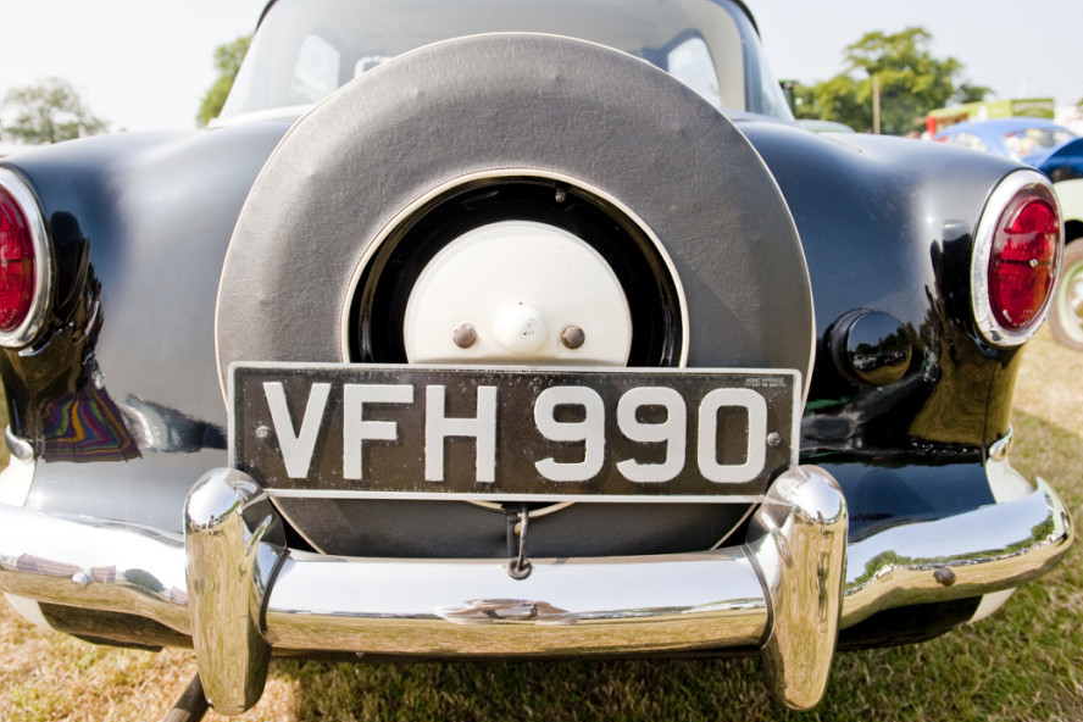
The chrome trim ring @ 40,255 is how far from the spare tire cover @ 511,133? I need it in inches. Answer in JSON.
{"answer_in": 22.6}
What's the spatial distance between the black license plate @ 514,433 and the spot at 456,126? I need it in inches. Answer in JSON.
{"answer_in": 12.5}
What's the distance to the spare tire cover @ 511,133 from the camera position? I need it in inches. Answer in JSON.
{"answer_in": 34.6}
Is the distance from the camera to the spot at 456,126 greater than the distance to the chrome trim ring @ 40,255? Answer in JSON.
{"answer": false}
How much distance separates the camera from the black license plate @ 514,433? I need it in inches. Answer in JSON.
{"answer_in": 34.7}
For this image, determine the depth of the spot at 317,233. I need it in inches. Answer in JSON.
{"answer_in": 34.6}
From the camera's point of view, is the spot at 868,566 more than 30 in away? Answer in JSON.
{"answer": true}
